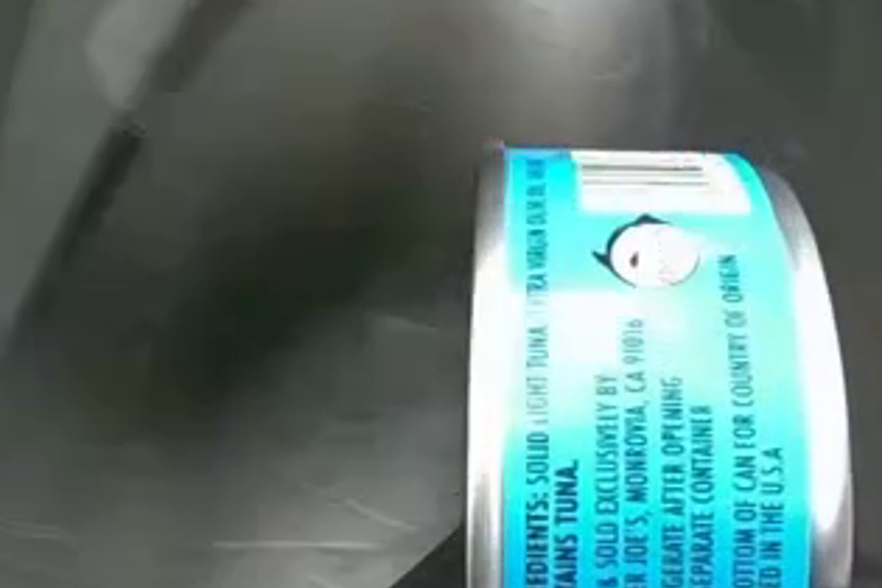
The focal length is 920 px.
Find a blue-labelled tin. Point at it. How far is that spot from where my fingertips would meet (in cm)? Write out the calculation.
Where the fingertips would meet: pixel (655, 565), depth ~ 10.9 cm
Blue-labelled tin: pixel (662, 441), depth ~ 8.1 cm
Ahead = object depth - fingertip depth = 8.1 - 10.9 = -2.8 cm
Right of the fingertips ~ -0.2 cm
Down from the fingertips ~ -1.6 cm
Straight-line distance = sqrt(ahead**2 + right**2 + down**2) = sqrt((-2.8)**2 + (-0.2)**2 + (-1.6)**2) = 3.2 cm
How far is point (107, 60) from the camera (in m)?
0.106
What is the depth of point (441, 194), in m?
0.187
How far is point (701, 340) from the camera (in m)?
0.085
